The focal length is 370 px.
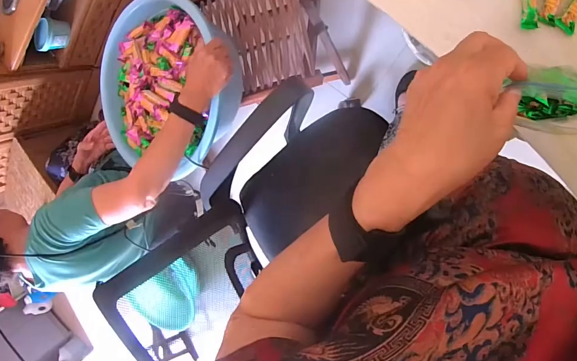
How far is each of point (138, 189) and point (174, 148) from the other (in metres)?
0.108

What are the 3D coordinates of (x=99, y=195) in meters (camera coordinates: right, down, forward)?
(-0.387, 0.033, 0.682)

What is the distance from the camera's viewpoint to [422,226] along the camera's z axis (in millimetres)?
302

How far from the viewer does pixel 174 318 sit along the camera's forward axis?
1.732 metres

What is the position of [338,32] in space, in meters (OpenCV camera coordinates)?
(0.159, -0.494, 1.152)

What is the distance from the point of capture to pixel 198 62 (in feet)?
2.211

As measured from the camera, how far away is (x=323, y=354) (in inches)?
6.55

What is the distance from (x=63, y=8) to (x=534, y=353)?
1.704m

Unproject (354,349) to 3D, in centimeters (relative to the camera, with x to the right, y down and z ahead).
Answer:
(3.1, 8.4, 16.7)

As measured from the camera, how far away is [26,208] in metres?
1.244

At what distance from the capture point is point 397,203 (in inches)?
8.94

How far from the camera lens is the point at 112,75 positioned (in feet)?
2.877

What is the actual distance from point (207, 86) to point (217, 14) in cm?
32.6

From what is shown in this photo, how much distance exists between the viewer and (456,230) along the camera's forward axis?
11.35 inches

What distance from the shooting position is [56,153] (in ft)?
3.725
